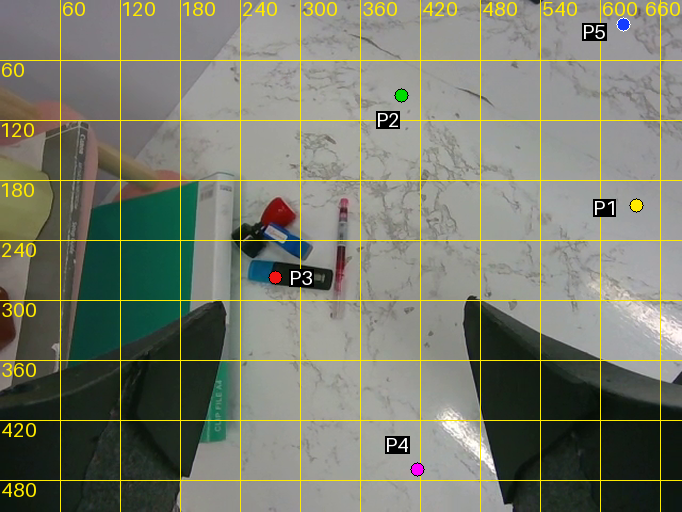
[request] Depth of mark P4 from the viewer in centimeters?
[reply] About 40.5cm
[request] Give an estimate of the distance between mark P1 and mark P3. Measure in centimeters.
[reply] About 38.1cm
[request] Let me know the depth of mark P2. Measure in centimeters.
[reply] About 51.2cm
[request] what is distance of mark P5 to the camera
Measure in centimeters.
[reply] About 44.1cm
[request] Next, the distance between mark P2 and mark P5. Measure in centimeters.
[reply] About 24.5cm
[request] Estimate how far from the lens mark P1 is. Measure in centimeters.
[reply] About 39.5cm
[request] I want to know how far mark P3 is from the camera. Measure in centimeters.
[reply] About 49.2cm
